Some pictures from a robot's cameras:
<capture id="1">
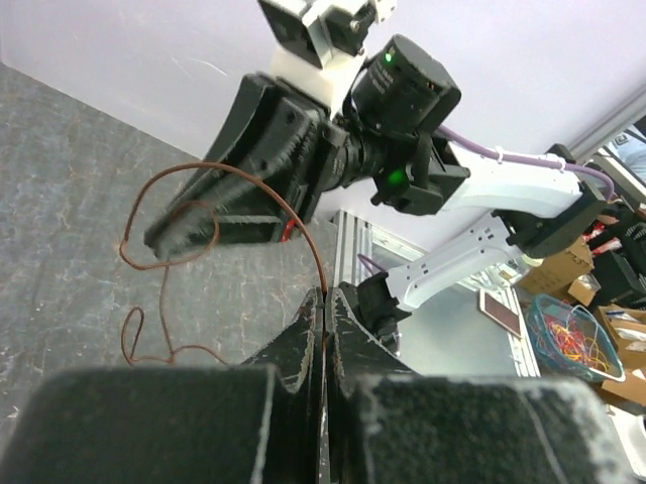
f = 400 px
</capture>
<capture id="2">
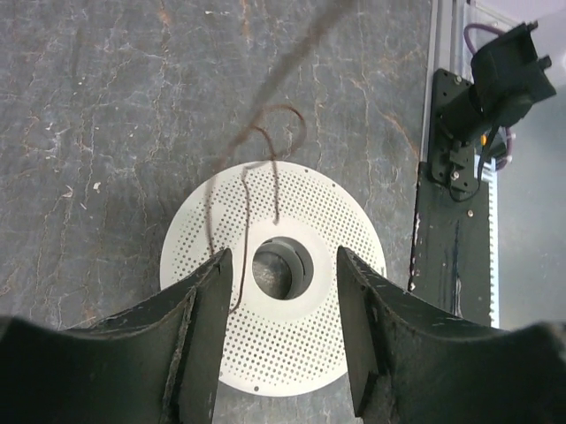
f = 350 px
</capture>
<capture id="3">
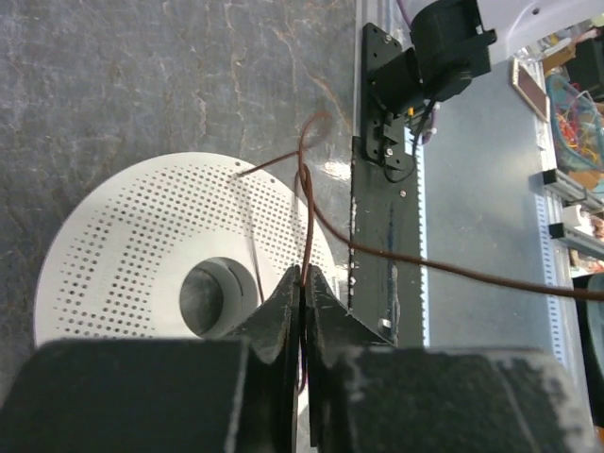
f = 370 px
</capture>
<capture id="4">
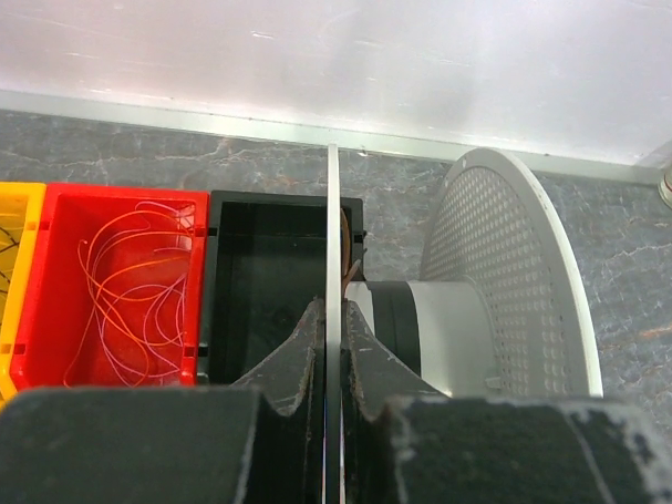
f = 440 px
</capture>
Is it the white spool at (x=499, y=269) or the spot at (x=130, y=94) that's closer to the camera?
white spool at (x=499, y=269)
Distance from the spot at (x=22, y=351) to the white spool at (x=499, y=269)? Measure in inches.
12.1
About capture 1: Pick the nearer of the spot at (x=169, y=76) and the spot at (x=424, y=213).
spot at (x=424, y=213)
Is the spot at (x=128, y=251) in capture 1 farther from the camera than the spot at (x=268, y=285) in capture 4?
yes
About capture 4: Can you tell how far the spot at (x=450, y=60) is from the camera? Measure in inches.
14.7
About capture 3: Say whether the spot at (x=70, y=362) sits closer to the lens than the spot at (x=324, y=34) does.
yes
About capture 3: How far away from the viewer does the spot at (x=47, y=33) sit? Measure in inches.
10.7
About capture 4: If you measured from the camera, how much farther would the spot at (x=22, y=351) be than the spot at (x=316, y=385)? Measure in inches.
7.9
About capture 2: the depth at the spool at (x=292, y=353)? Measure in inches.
10.8
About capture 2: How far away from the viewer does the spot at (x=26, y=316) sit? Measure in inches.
11.1
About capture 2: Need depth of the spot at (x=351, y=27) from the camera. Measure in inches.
20.2
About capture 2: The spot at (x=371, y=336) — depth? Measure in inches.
3.2
